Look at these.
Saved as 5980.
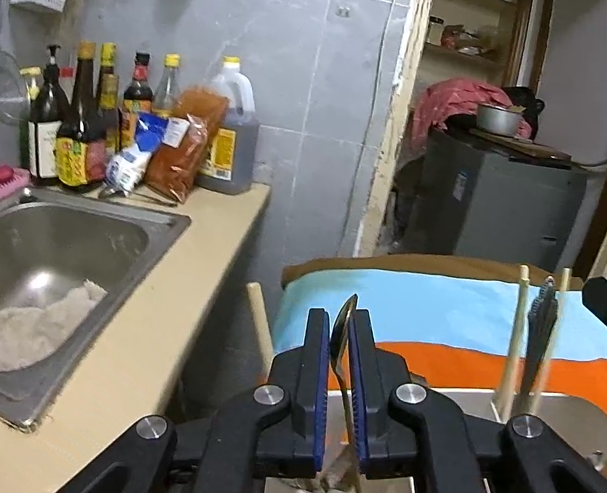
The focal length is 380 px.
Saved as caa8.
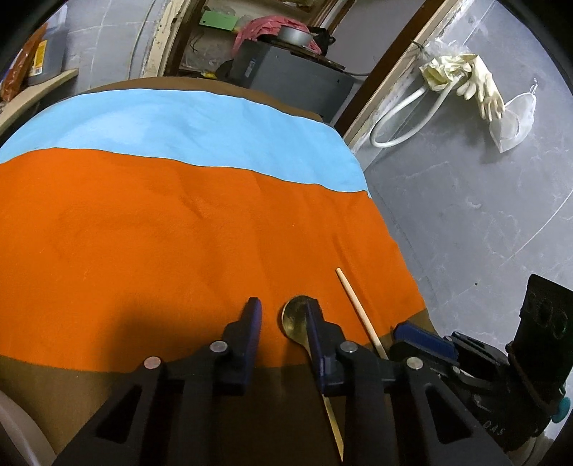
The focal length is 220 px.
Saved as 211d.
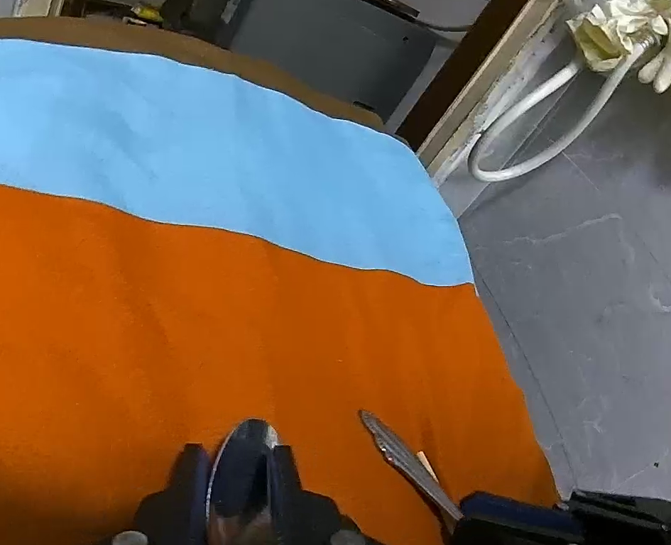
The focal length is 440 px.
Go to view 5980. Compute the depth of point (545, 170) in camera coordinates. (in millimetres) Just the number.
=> 1082
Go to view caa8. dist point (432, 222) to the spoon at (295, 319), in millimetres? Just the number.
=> 674
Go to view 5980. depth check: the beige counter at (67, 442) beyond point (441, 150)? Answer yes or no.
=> No
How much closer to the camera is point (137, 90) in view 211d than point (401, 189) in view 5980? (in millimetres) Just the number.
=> 1562
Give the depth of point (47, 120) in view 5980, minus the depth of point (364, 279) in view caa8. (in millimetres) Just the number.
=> 362
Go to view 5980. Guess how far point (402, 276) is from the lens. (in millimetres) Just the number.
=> 491
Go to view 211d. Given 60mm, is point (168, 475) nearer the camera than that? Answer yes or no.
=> No
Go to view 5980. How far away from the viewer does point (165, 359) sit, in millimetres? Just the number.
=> 318
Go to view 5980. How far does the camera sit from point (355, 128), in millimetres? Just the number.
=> 728
